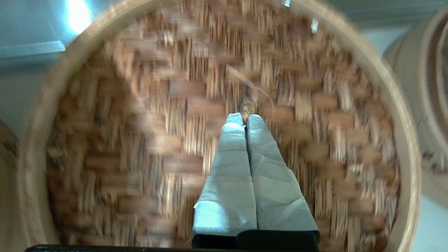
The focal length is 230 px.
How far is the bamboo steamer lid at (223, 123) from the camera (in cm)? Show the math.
True span ≈ 27.5 cm
Edges: (29, 119), (413, 127)
Span in the image = √((413 − 29)² + (127 − 119)²) = 384 px
Depth = focal length × true span / span in the image = 230 × 27.5 / 384 = 16.5 cm
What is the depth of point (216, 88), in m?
0.163
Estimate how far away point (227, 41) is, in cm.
17.5
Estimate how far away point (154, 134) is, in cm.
15.0
